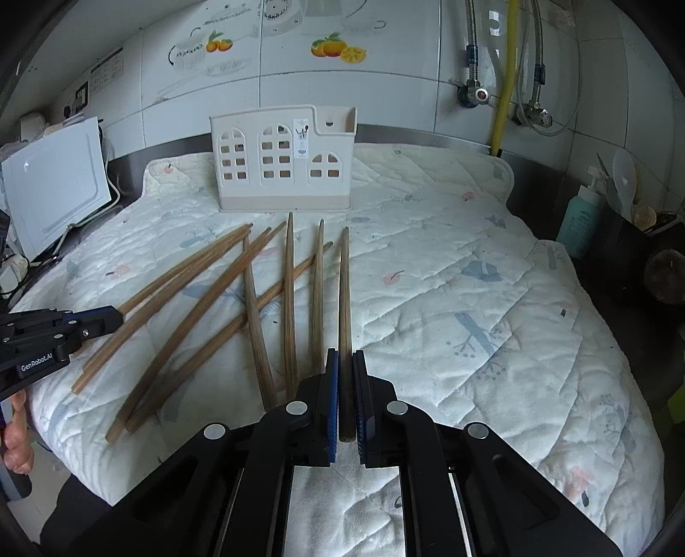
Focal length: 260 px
Input: Say the depth of the holder at (x=283, y=159).
Output: 29.2 centimeters.
Input: Is the gap between the camera and the point at (x=192, y=263) smaller than 10 centimeters?
Output: No.
Input: Can you tell how far the point at (x=317, y=161) is from the camera?
Output: 29.8 centimeters.
Input: Could you estimate how far the point at (x=309, y=146) is from the camera?
Output: 28.4 centimeters.
Input: Depth ordering question: the point at (x=255, y=398) in front of the point at (x=536, y=134) relative to the camera?
Output: Yes.
Input: Depth order question: does the point at (x=374, y=389) come after the point at (x=250, y=410) going away from the camera?
Output: No.
Input: Could you tell me how far apart the point at (x=374, y=389) and the holder at (x=283, y=159) really are?
Output: 29.7 centimeters.
Input: what is distance between the point at (x=536, y=134) and the point at (x=309, y=146)
Output: 45.2 centimeters.
